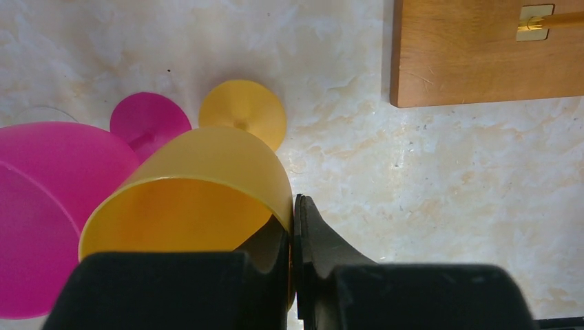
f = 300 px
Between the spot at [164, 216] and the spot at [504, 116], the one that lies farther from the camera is the spot at [504, 116].
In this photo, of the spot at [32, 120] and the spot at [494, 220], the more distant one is the spot at [494, 220].
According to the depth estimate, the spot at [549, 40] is 24cm from the camera.
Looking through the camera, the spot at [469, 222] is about 32cm away.
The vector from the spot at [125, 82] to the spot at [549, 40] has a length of 35cm.
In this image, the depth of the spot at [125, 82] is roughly 26cm.
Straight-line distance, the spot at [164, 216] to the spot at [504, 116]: 30cm.
